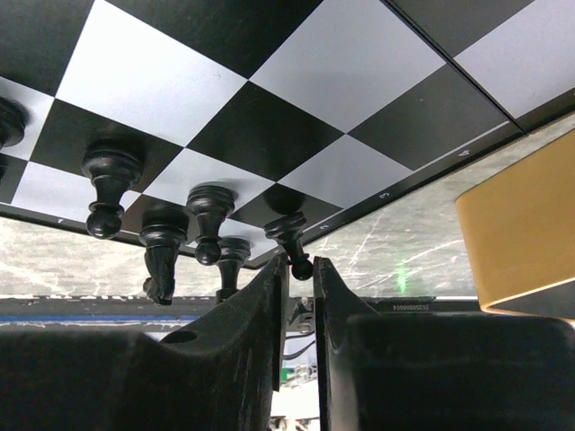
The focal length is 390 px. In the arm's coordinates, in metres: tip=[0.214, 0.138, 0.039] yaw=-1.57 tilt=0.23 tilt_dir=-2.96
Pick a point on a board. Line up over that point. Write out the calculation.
Board: at (316, 103)
Spot straight below the gripper: (301, 224)
Error right in the picture: about 0.006 m
Error up in the picture: about 0.069 m
Picture right, in the arm's axes = (cos(yaw), sin(yaw)) = (cos(-1.57), sin(-1.57)) = (0.001, -1.000)
Picture up, in the arm's axes = (-sin(yaw), cos(yaw)) = (1.000, 0.001)
Move = error right * picture right + error up * picture up = 0.006 * (0.001, -1.000) + 0.069 * (1.000, 0.001) = (0.069, -0.006) m
Goal = tip + move = (0.214, 0.138) + (0.069, -0.006) = (0.283, 0.132) m
Length of the move = sqrt(0.069^2 + (-0.006)^2) = 0.069 m
Lined up before the move (within 0.02 m)? 0.069 >= 0.02, so no
